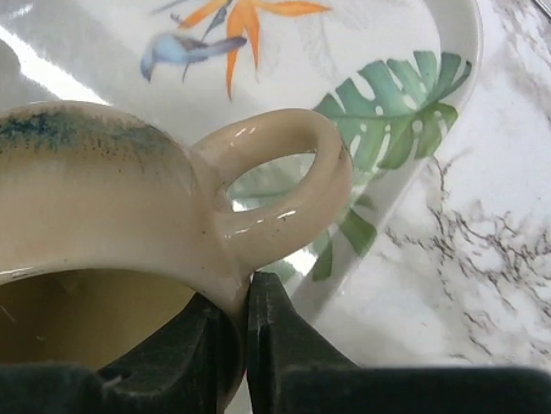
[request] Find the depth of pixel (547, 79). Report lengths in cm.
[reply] About 23.9 centimeters
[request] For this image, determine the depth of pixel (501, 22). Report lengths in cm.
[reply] About 23.1 centimeters
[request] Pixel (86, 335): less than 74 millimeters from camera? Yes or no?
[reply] No
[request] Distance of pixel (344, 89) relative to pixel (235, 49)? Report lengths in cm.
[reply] About 5.1 centimeters
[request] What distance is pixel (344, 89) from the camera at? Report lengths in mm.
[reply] About 215 millimeters
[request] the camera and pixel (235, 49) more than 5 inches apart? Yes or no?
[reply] Yes
